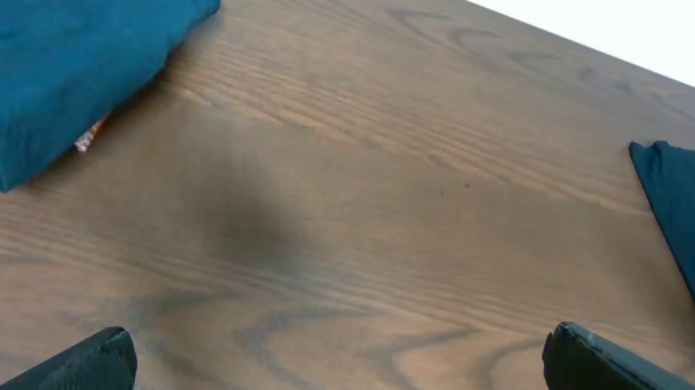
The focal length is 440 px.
- On which side, left or right, of the fingers is the navy fabric at pixel x=48, y=31?
A: right B: left
- B: left
- Find the gripper-frame vertical offset from the pointing axis to the navy fabric at pixel x=48, y=31.
A: up: 4.4 cm B: down: 4.4 cm
- A: up: 4.4 cm
- What is the depth gap between the gripper fingertips and the navy fabric at pixel x=48, y=31, along the approach direction only?
A: 23.6 cm B: 14.5 cm C: 8.9 cm
- A: 23.6 cm
